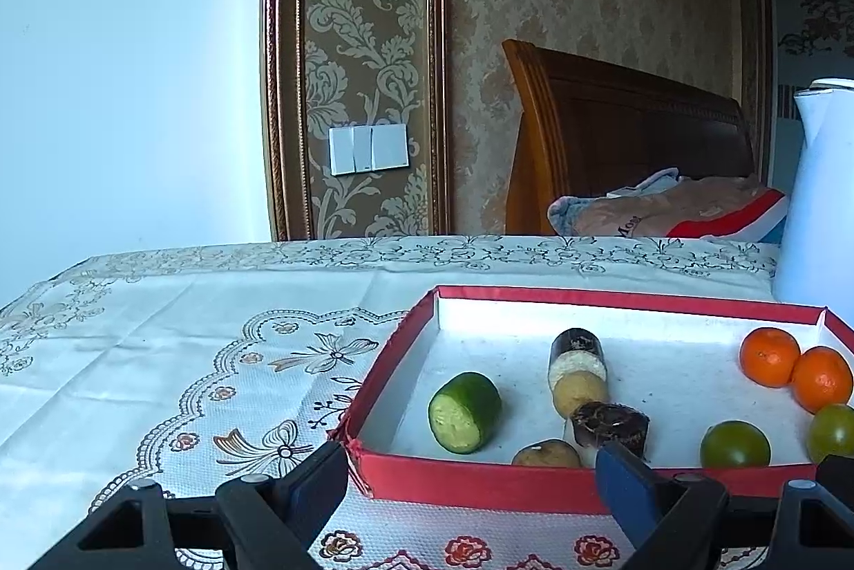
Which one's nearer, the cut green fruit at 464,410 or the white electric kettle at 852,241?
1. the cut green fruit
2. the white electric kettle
1. the cut green fruit
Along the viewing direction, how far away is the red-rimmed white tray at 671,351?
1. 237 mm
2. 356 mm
2. 356 mm
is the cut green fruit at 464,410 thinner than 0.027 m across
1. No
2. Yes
1. No
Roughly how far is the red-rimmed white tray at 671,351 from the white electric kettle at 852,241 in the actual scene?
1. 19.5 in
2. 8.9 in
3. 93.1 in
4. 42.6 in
2. 8.9 in
